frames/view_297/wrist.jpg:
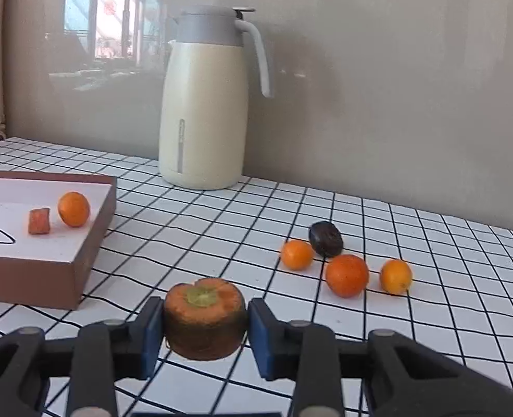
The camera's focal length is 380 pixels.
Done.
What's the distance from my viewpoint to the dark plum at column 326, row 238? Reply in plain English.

About 42.2cm from the camera.

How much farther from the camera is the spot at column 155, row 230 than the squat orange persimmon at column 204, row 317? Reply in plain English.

Estimated 31.6cm.

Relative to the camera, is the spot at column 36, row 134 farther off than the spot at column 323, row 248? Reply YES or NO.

YES

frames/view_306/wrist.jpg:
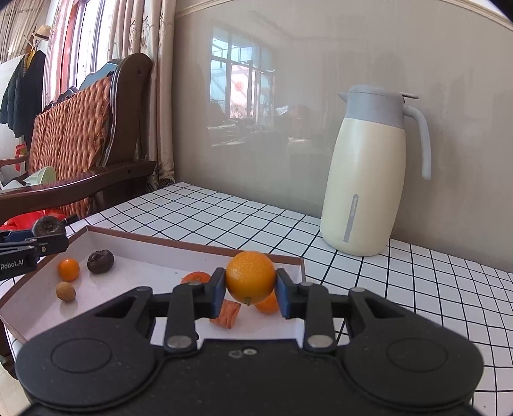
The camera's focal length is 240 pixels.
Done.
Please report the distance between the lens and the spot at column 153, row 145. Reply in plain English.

66.4cm from the camera.

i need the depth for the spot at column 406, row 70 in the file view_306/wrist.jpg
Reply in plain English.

Depth: 32.4cm.

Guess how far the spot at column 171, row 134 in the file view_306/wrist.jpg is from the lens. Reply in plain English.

66.1cm or so.

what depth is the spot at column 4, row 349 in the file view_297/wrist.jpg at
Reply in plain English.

About 7.1cm.

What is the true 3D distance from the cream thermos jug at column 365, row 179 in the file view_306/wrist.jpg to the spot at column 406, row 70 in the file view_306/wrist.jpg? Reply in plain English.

Just about 26.2cm.

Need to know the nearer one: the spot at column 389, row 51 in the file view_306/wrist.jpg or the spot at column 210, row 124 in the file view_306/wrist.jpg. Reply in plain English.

The closer one is the spot at column 389, row 51 in the file view_306/wrist.jpg.

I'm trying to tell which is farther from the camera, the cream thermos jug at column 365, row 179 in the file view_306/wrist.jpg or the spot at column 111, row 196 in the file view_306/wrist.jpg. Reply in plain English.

I'd go with the spot at column 111, row 196 in the file view_306/wrist.jpg.

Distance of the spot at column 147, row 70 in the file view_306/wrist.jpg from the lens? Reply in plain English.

It's roughly 56.5cm from the lens.

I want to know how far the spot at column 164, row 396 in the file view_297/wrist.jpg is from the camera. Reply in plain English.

It's about 22.5cm away.

